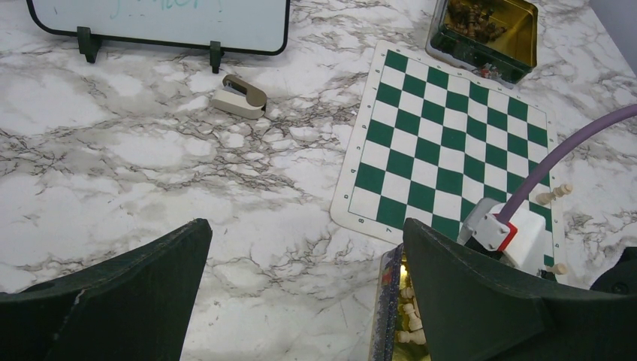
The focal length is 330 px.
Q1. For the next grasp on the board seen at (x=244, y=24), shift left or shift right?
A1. left

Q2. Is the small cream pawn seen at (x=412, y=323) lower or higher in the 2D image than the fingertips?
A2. lower

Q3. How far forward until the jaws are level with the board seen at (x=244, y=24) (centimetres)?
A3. 35

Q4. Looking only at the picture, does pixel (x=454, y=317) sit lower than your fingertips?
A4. yes

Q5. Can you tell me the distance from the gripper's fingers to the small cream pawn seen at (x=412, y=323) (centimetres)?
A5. 26

